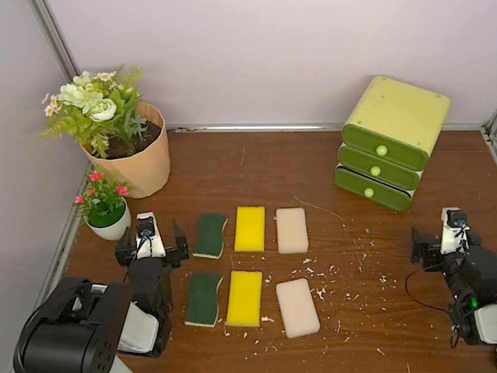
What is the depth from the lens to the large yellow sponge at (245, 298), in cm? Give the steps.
Edge pixels: (245, 271), (245, 326)
Actual size ≈ 11.5 cm
Apparent size = 326 - 271 = 55 px
Focal length ≈ 410 px
Depth = focal length * actual size / apparent size = 410 * 11.5 / 55 = 85.7 cm
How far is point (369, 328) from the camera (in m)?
0.868
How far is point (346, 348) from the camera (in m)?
0.847
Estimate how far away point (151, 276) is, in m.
0.698
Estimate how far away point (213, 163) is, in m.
1.157
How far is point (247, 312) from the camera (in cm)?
87.4
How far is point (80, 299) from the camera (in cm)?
54.8
